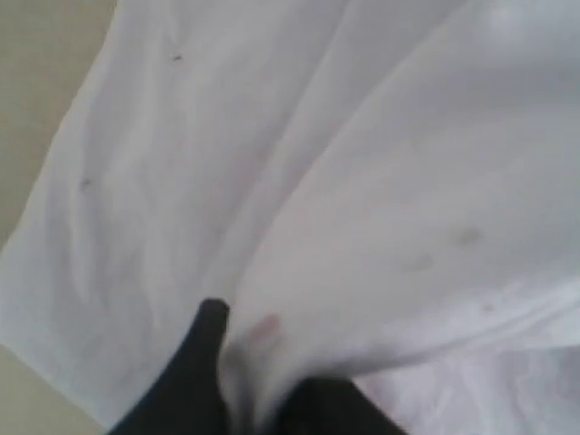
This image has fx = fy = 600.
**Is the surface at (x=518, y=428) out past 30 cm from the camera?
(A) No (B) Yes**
A

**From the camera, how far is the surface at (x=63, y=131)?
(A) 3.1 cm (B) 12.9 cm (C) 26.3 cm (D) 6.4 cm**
C

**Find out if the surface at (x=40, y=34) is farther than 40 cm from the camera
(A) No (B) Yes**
A

